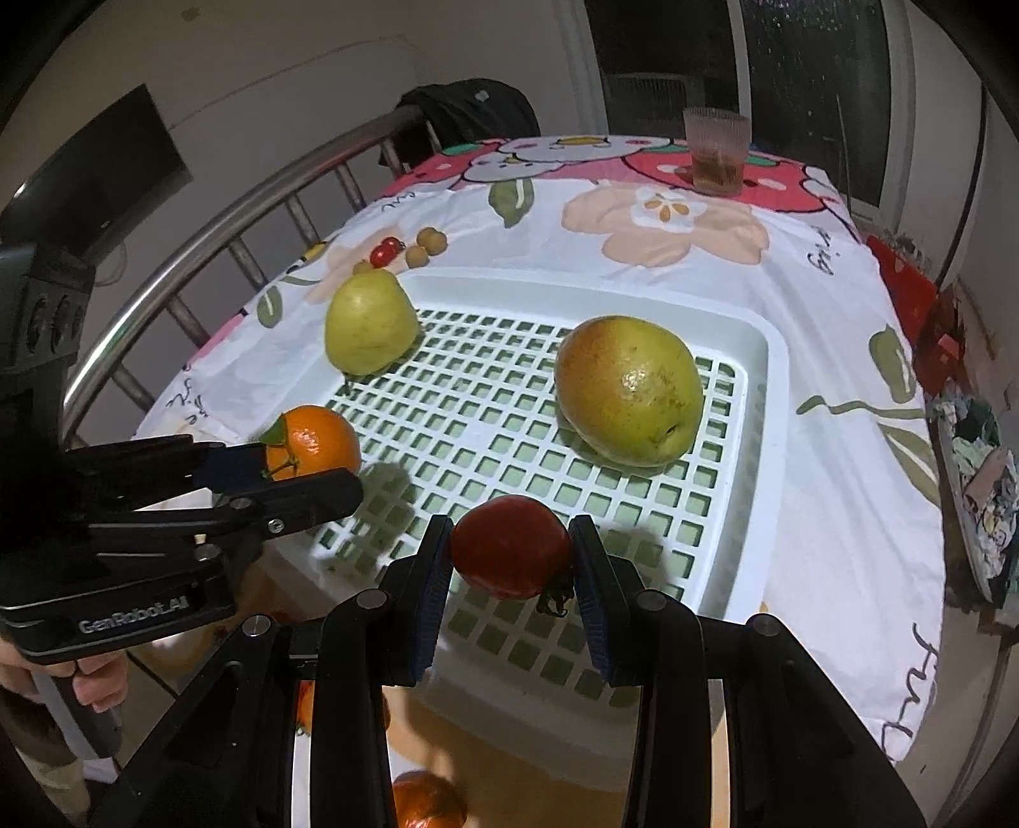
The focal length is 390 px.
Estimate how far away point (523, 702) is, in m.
0.129
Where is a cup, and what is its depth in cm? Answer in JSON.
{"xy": [716, 133], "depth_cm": 31.2}
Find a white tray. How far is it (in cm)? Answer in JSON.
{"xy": [458, 427], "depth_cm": 22.8}
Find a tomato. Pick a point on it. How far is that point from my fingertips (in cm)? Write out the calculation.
Where the fingertips would meet: pixel (509, 532), depth ≈ 12.9 cm
Tomato: pixel (511, 544), depth ≈ 9.9 cm
Ahead = object depth - fingertip depth = 9.9 - 12.9 = -3.0 cm
Right of the fingertips ≈ 0.0 cm
Down from the fingertips ≈ -0.5 cm
Total distance = sqrt(ahead^2 + right^2 + down^2) = sqrt((-3.0)^2 + 0.0^2 + (-0.5)^2) = 3.0 cm
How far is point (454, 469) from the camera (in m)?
0.211
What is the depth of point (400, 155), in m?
0.701
